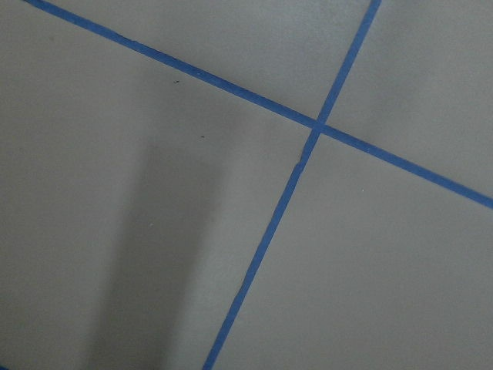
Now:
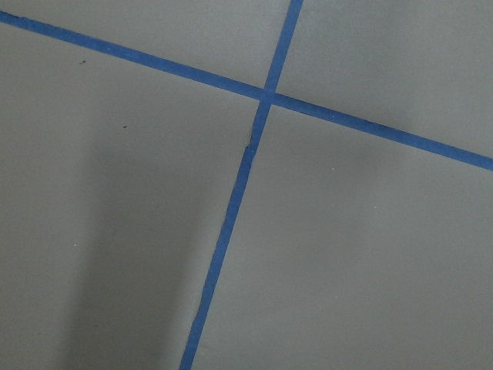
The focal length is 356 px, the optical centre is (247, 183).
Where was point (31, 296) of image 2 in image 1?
[110, 259]
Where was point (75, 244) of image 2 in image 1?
[151, 223]
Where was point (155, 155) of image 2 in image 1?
[224, 161]
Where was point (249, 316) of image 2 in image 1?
[280, 298]
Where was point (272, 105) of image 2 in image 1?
[321, 134]
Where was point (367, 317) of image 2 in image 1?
[375, 311]
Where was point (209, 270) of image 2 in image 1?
[254, 258]
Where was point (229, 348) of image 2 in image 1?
[261, 321]
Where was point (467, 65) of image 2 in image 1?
[482, 121]
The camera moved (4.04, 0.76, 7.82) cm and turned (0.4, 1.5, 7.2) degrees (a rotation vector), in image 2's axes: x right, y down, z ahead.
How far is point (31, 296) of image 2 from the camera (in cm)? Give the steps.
Same point in image 1: (110, 259)
Lens distortion: small
Without the rotation = (110, 259) rotated by (-0.4, -1.5, -7.2) degrees = (110, 280)
Disparity in x = 110 − 31 = 79 px
Pixels from centre = 110 − 247 = -137 px
Depth = (focal length × move right − pixels from centre × move ahead) / disparity = (356 × 4.04 − (-137) × 7.82) / 79 = (1438.24 − (-1071.34)) / 79 = 2509.58 / 79 = 31.8 cm
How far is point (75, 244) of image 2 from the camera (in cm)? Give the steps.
Same point in image 1: (151, 223)
Lens distortion: small
Without the rotation = (151, 223) rotated by (-0.4, -1.5, -7.2) degrees = (147, 238)
Disparity in x = 147 − 75 = 72 px
Pixels from centre = 147 − 247 = -100 px
Depth = (focal length × move right − pixels from centre × move ahead) / disparity = (356 × 4.04 − (-100) × 7.82) / 72 = (1438.24 − (-782)) / 72 = 2220.24 / 72 = 30.8 cm
